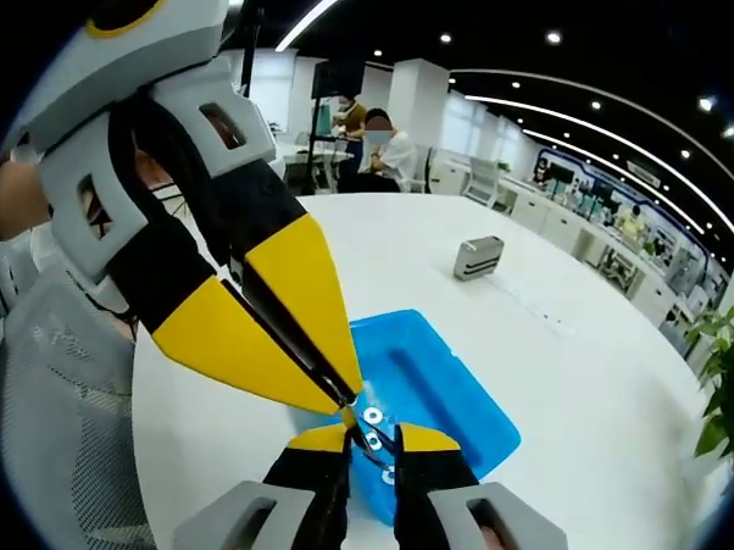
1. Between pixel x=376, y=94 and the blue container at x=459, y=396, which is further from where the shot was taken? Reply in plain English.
Pixel x=376, y=94, it's more distant.
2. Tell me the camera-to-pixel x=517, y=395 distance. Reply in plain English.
The camera is 0.23 meters from pixel x=517, y=395.
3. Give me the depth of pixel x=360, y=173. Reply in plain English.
Depth: 2.04 meters.
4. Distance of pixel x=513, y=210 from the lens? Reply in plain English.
Depth: 2.33 meters.
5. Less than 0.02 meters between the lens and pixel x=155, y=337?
No.
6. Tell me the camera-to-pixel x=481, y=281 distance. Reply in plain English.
Around 0.44 meters.
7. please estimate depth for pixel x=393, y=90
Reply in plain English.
That's 3.23 meters.
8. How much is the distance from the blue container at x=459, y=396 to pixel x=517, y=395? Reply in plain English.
Somewhere around 0.10 meters.
